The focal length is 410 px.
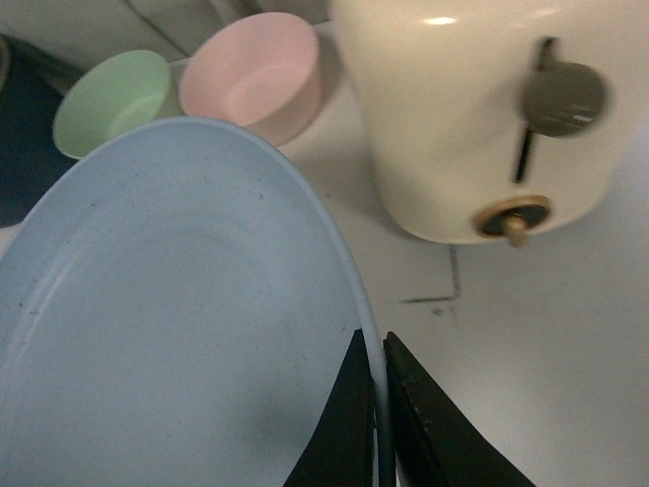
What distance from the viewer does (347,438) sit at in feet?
0.22

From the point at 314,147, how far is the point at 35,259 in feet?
0.66

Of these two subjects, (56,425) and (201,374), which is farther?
(56,425)

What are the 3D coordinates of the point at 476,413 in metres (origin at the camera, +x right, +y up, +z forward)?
(0.078, -0.086, 0.208)

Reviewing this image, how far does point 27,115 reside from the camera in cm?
34.7

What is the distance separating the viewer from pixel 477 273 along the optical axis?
0.24 m

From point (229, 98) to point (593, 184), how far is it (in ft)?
0.95

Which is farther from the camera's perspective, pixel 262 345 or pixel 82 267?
pixel 82 267

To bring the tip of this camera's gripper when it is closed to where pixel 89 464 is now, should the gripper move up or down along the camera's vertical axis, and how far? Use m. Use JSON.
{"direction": "down", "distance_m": 0.060}

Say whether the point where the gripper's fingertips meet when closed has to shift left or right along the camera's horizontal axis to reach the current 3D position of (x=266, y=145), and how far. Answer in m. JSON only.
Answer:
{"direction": "left", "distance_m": 0.026}

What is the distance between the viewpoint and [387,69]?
0.450 ft

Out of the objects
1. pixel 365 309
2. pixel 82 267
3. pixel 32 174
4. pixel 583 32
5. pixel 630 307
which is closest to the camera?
pixel 365 309

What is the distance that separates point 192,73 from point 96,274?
21.7cm

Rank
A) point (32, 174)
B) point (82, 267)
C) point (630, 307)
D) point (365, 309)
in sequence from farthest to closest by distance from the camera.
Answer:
point (32, 174)
point (630, 307)
point (82, 267)
point (365, 309)

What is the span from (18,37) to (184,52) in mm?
143

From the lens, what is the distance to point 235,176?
0.485 ft

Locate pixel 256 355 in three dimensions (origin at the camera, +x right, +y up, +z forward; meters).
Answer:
(-0.022, -0.035, 0.131)

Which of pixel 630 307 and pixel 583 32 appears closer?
pixel 583 32

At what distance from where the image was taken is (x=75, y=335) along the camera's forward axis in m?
0.18

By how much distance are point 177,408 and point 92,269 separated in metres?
0.08

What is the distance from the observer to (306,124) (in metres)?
0.32

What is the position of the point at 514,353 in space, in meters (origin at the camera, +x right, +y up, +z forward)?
(0.100, -0.056, 0.213)

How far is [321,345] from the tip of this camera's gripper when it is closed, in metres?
0.02

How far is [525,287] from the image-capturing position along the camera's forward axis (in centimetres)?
22.8

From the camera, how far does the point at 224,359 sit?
0.14 m

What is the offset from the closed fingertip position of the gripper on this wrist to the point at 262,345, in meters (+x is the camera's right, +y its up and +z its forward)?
(-0.028, -0.009, 0.031)

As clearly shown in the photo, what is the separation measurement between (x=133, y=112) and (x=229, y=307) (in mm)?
333
